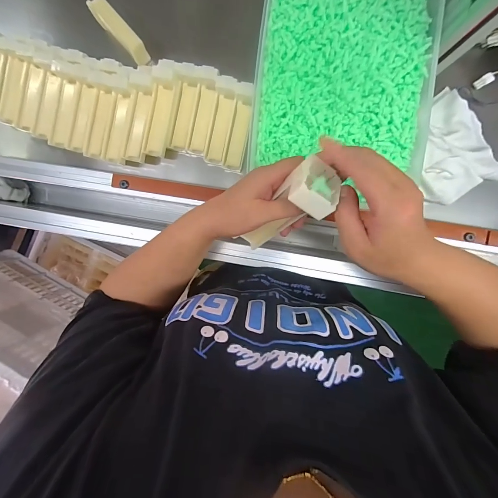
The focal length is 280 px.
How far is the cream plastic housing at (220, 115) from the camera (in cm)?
48.6
